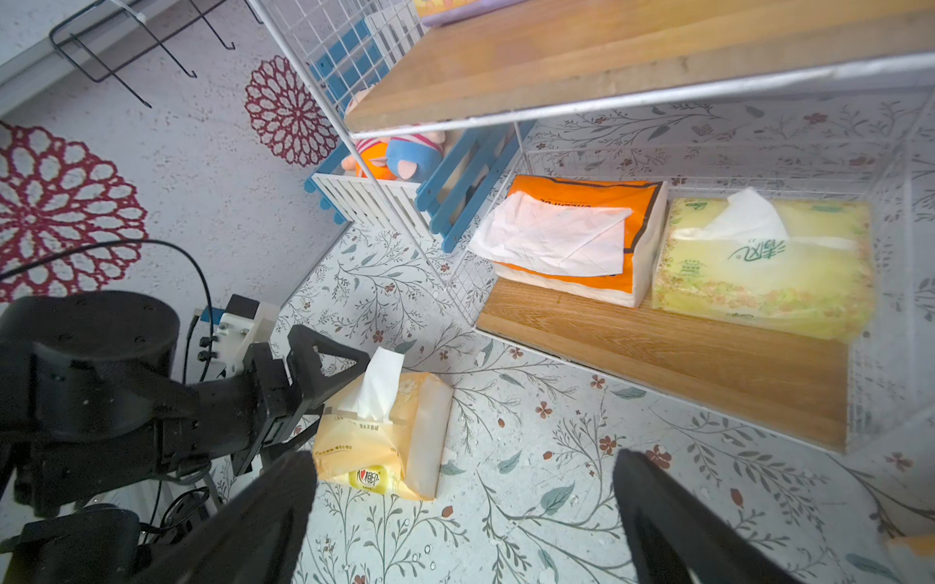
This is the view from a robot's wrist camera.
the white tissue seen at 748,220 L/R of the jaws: right
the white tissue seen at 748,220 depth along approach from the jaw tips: 18.0 centimetres
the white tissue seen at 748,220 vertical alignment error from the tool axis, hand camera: up by 2.0 centimetres
